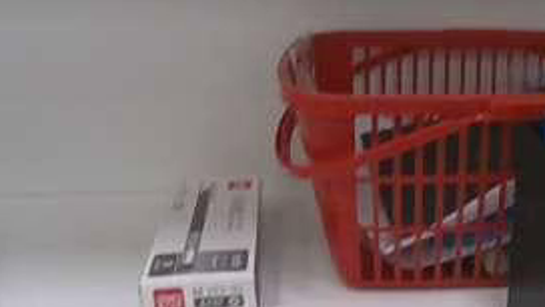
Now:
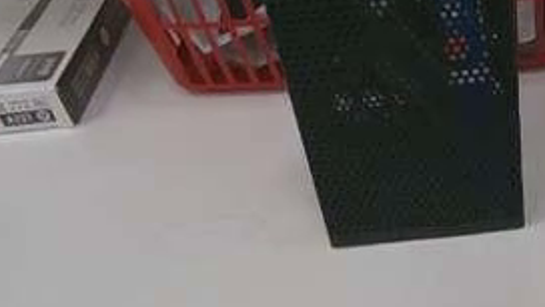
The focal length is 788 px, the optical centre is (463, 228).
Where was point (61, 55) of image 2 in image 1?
[245, 252]
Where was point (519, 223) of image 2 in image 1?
out of view
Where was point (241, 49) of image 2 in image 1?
[418, 251]
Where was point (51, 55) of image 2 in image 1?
[235, 252]
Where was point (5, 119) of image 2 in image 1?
[198, 303]
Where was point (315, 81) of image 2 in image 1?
out of view
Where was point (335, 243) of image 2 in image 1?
out of view
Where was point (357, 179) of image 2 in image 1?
out of view
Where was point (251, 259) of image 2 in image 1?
out of view
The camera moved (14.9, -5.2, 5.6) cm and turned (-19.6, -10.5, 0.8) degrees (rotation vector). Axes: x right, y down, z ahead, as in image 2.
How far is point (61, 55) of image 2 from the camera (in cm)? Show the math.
Same point in image 1: (245, 252)
Lens distortion: small
With the camera's turn undone = (245, 252) rotated by (19.6, 10.5, -0.8) degrees = (388, -21)
Shift in x = 388 − 61 = 327 px
Pixels from centre = 388 − 463 = -75 px
Depth = (focal length × move right − pixels from centre × move ahead) / shift = (788 × 14.9 − (-75) × 5.6) / 327 = (11741.2 − (-420)) / 327 = 12161.2 / 327 = 37.2 cm
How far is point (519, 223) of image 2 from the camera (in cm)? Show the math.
Same point in image 1: out of view, so can't triangulate
Depth ≈ 28.6 cm
